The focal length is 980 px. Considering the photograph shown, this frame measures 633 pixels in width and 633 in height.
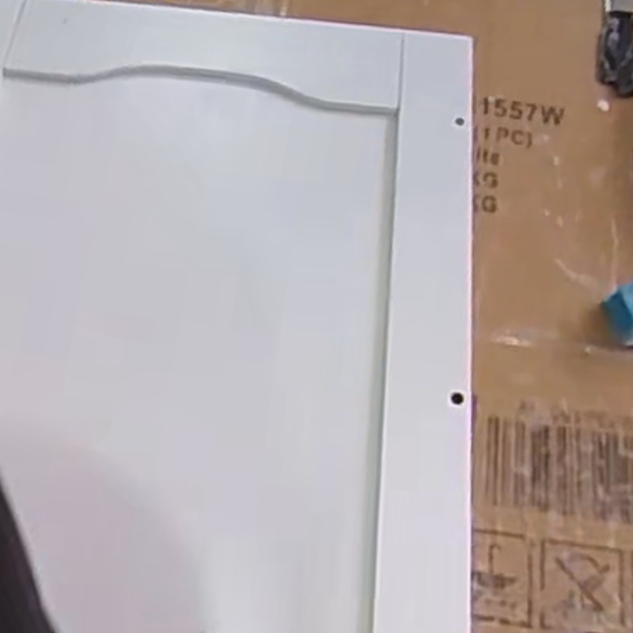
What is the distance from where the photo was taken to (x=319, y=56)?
53.0 centimetres

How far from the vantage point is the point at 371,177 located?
50.7 centimetres

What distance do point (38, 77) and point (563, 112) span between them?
288mm

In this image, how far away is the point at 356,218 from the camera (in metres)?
0.500

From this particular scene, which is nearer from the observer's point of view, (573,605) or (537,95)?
(573,605)

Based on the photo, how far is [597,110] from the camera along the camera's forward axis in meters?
0.529

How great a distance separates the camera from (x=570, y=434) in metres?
0.456

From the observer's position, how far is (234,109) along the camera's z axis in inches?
20.64

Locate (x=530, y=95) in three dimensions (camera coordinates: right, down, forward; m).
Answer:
(0.117, -0.121, 0.529)

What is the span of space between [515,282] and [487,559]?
13.3cm

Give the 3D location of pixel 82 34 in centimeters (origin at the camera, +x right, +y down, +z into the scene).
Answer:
(-13.1, -15.8, 53.4)

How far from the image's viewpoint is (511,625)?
1.388ft

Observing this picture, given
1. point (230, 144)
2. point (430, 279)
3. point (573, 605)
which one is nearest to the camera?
point (573, 605)

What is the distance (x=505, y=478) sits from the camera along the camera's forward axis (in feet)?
1.467

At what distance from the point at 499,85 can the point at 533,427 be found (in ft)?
0.628

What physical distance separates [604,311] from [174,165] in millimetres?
233

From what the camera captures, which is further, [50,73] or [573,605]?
[50,73]

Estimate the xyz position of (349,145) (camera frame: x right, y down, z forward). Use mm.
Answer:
(17, -91, 513)

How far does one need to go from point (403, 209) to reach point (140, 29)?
0.605 feet

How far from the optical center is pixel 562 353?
0.470m

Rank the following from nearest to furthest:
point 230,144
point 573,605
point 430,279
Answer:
1. point 573,605
2. point 430,279
3. point 230,144

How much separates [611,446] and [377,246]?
14.6 cm

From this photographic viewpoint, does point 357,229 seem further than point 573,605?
Yes
